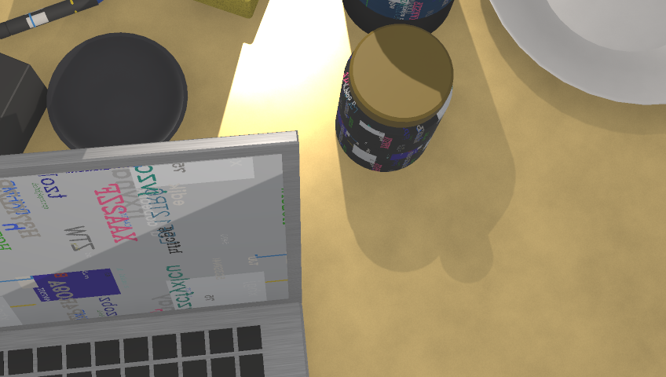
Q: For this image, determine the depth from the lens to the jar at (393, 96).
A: 550 millimeters.
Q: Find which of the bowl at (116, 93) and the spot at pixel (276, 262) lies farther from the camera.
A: The bowl at (116, 93).
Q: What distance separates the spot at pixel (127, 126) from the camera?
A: 649 millimeters.
